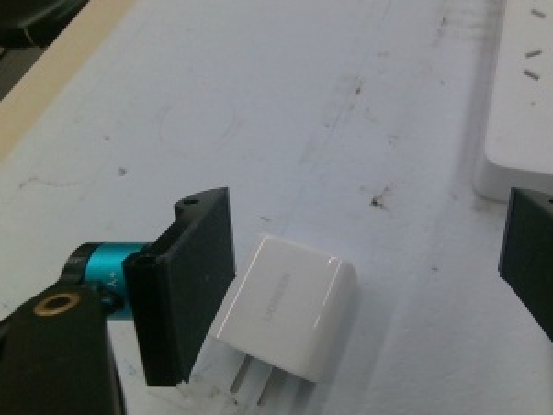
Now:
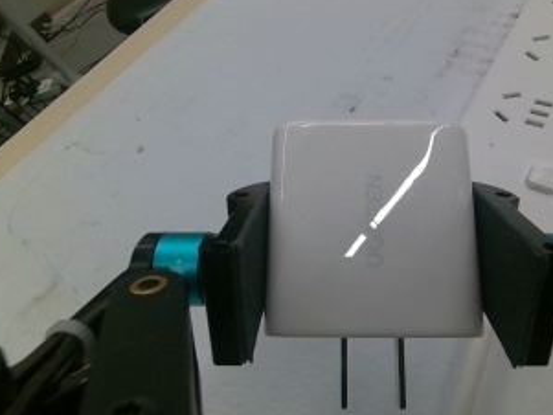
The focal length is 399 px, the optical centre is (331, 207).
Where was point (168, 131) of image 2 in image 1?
[150, 145]
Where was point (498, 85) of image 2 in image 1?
[518, 46]
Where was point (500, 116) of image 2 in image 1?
[530, 75]
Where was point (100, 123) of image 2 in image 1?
[57, 150]
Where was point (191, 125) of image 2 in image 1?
[178, 135]
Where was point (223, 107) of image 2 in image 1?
[208, 109]
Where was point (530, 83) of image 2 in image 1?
[546, 40]
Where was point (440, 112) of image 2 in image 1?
[448, 81]
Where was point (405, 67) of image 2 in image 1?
[396, 41]
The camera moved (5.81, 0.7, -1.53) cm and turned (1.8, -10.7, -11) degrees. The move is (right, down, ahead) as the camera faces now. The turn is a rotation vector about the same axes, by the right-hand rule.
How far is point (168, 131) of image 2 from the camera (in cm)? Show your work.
Match in image 1: (150, 145)
Lens distortion: small
Without the rotation = (150, 145) rotated by (-1.8, 10.7, 11) degrees = (247, 137)
Disparity in x = 247 - 168 = 79 px
Pixels from centre = 247 - 331 = -84 px
Depth = (focal length × move right - pixels from centre × move ahead) / disparity = (399 × 5.81 - (-84) × (-1.53)) / 79 = (2318.19 - 128.52) / 79 = 2189.67 / 79 = 27.7 cm
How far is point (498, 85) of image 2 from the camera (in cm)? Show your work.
Match in image 1: (518, 46)
Lens distortion: small
Without the rotation = (518, 46) rotated by (-1.8, 10.7, 11) degrees = (646, 92)
Disparity in x = 646 - 498 = 148 px
Pixels from centre = 646 - 331 = 315 px
Depth = (focal length × move right - pixels from centre × move ahead) / disparity = (399 × 5.81 - 315 × (-1.53)) / 148 = (2318.19 - (-481.95)) / 148 = 2800.14 / 148 = 18.9 cm
